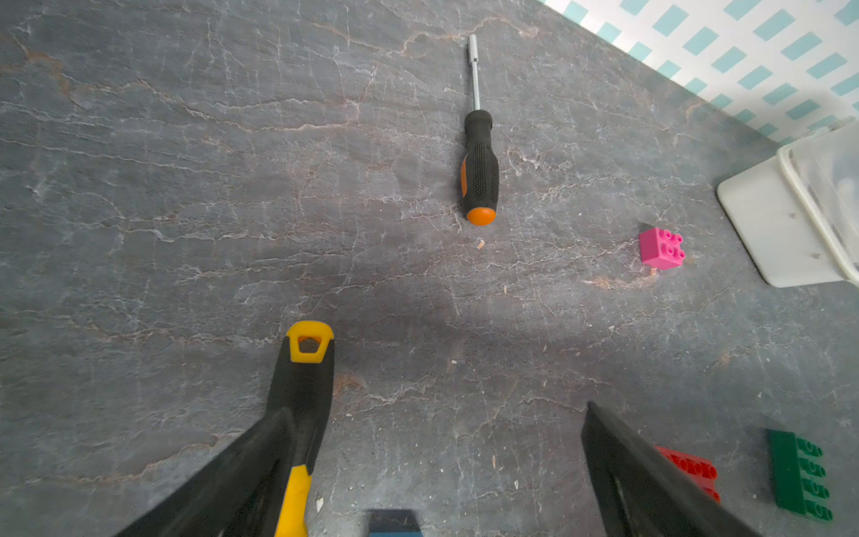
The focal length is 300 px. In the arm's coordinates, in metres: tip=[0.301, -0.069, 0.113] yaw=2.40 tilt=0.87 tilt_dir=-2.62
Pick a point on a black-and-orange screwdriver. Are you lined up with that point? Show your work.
Black-and-orange screwdriver: pixel (478, 172)
Going straight down, the gripper lands at: (377, 405)
Offset right in the image ≈ 0.063 m
Offset up in the image ≈ 0.154 m
Image right, in the arm's axes = (cos(yaw), sin(yaw)) = (cos(2.40), sin(2.40)) = (-0.737, 0.675)
Image up, in the arm's axes = (-sin(yaw), cos(yaw)) = (-0.675, -0.737)
Move = offset right * image right + offset up * image up = 0.063 * (-0.737, 0.675) + 0.154 * (-0.675, -0.737) = (-0.150, -0.071) m
Target = tip + move = (0.301, -0.069) + (-0.150, -0.071) = (0.151, -0.140) m
Distance to move = sqrt((-0.150)^2 + (-0.071)^2) = 0.166 m
Lined up (within 0.02 m)? 0.166 >= 0.02, so no
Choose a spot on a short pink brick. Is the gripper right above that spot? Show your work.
Short pink brick: pixel (663, 254)
Going straight down, the gripper lands at: (377, 405)
Offset right in the image ≈ 0.270 m
Offset up in the image ≈ 0.121 m
Image right, in the arm's axes = (cos(yaw), sin(yaw)) = (cos(2.40), sin(2.40)) = (-0.737, 0.675)
Image up, in the arm's axes = (-sin(yaw), cos(yaw)) = (-0.675, -0.737)
Move = offset right * image right + offset up * image up = 0.270 * (-0.737, 0.675) + 0.121 * (-0.675, -0.737) = (-0.281, 0.093) m
Target = tip + move = (0.301, -0.069) + (-0.281, 0.093) = (0.020, 0.024) m
Distance to move = sqrt((-0.281)^2 + 0.093^2) = 0.296 m
Lined up (within 0.02 m)? 0.296 >= 0.02, so no
